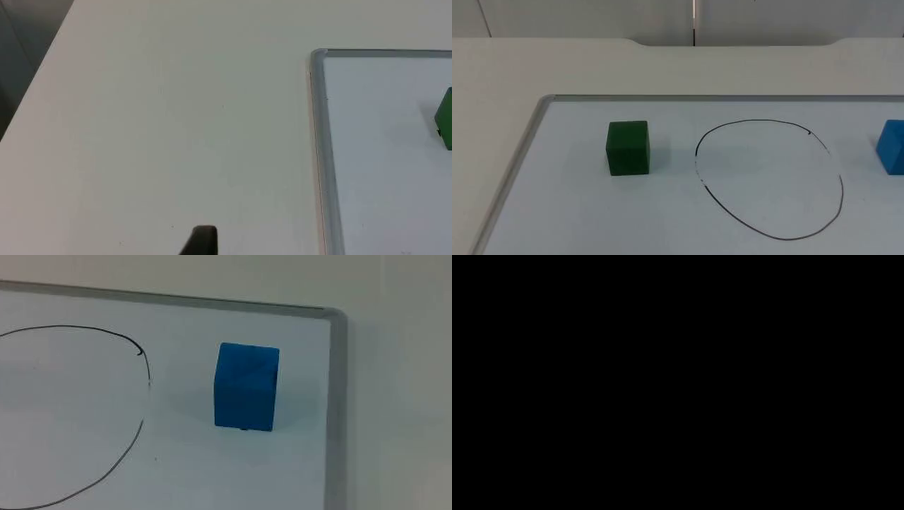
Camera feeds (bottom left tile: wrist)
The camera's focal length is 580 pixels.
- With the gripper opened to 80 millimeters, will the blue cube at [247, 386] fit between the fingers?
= Yes.
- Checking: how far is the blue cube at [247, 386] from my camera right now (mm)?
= 443
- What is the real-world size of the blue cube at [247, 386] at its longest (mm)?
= 69
